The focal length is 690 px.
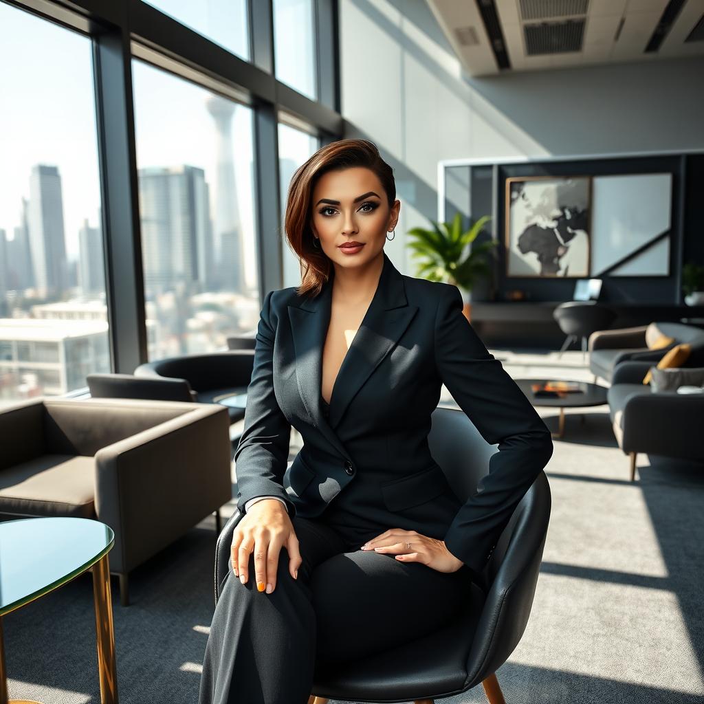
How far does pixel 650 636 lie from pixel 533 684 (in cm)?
53

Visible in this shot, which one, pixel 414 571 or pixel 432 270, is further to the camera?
pixel 432 270

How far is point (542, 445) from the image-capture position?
1.40 m

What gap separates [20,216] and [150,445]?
2134 millimetres

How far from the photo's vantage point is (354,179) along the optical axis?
1.51m

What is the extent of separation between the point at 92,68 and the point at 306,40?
15.4ft

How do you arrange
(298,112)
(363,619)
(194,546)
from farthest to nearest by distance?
1. (298,112)
2. (194,546)
3. (363,619)

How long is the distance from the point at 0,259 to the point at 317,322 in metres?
3.05

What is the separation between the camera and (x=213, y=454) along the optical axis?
317 centimetres

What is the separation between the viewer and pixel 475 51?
8523 mm

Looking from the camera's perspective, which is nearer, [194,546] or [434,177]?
[194,546]

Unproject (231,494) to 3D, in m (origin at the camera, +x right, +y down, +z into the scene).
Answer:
(-0.58, 0.69, 3.32)

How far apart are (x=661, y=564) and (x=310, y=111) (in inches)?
269

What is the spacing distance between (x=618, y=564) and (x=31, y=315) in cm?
348

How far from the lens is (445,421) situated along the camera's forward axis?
1924mm

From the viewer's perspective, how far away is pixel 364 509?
4.89 feet

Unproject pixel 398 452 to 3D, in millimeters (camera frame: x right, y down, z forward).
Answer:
(101, 218, 1494)

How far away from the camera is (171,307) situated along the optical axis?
5574 millimetres

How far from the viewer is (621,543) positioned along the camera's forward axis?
3.16 m

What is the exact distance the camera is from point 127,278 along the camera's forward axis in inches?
189

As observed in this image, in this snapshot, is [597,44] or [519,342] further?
[519,342]

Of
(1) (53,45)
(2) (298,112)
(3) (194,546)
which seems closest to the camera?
(3) (194,546)

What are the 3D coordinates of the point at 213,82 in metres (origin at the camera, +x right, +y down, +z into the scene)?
(-1.24, -2.41, 6.14)
